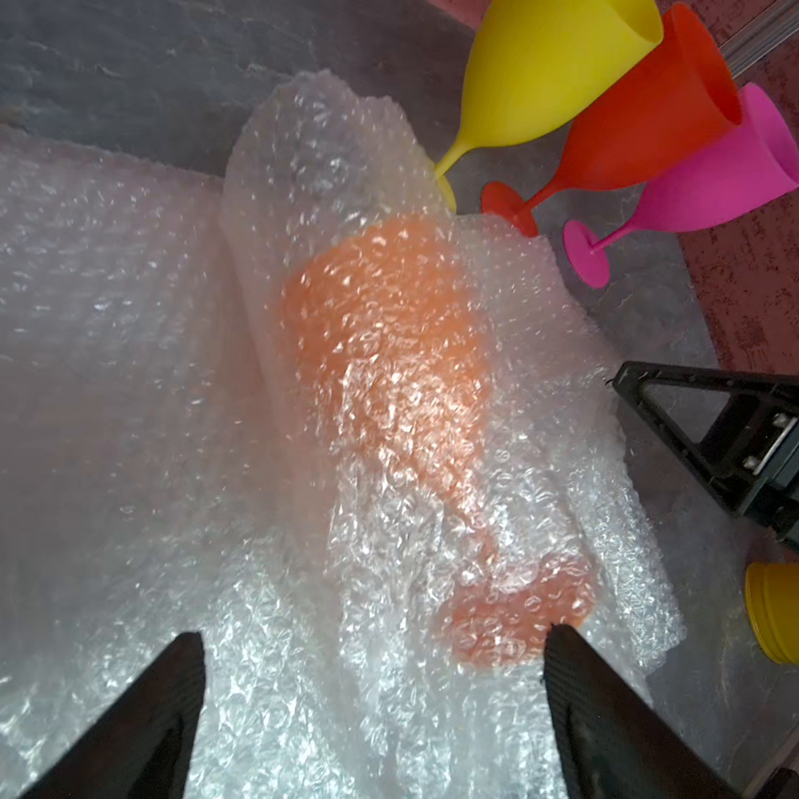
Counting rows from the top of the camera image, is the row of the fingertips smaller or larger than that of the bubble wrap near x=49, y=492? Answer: larger
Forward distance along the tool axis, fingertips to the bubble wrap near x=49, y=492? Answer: 6.4 cm
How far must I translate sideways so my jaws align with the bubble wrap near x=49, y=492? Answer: left by 11.4 cm
